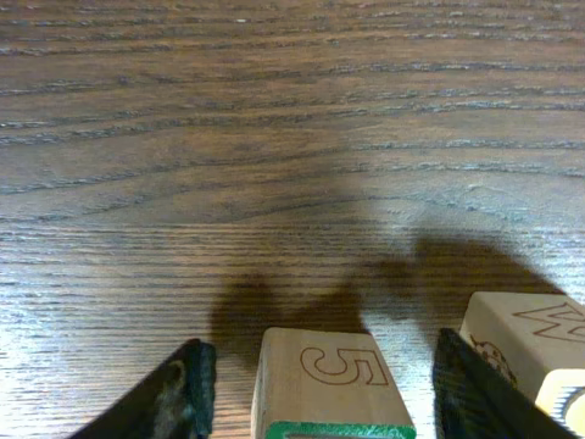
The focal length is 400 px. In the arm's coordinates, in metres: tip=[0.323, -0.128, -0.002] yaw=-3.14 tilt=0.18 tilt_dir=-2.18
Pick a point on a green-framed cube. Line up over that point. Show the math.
Green-framed cube: at (328, 373)
Where the gripper would land: (306, 360)
Gap right in the picture ≈ 0.004 m
Gap up in the picture ≈ 0.004 m
Picture right, in the arm's axes = (cos(yaw), sin(yaw)) = (cos(-3.14), sin(-3.14)) = (-1.000, -0.002)
Picture up, in the arm's axes = (-sin(yaw), cos(yaw)) = (0.002, -1.000)
Move = gap right * picture right + gap up * picture up = 0.004 * (-1.000, -0.002) + 0.004 * (0.002, -1.000) = (-0.004, -0.004) m
Goal = tip + move = (0.323, -0.128) + (-0.004, -0.004) = (0.319, -0.132) m
Length of the move = sqrt((-0.004)^2 + (-0.004)^2) = 0.006 m
Lined up before the move (within 0.02 m)? 0.006 < 0.02, so yes
